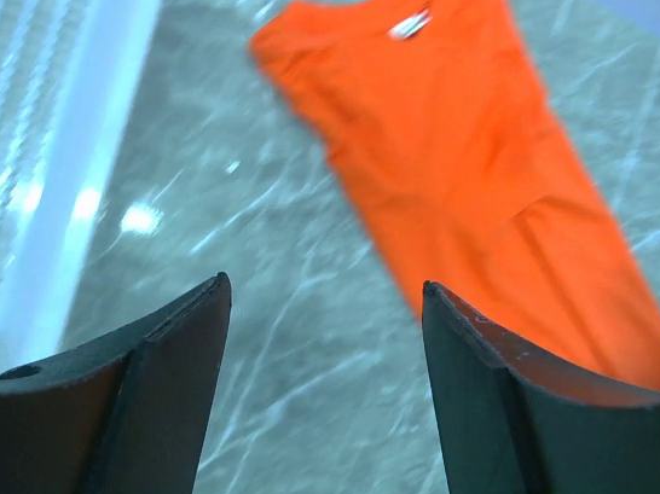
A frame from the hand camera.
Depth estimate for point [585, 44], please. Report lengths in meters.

0.477

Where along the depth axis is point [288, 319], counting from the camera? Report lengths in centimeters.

35.5

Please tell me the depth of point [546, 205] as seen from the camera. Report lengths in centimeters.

43.1

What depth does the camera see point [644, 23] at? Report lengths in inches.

20.0

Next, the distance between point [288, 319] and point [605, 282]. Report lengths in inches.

13.2

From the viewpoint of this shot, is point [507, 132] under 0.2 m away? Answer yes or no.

no

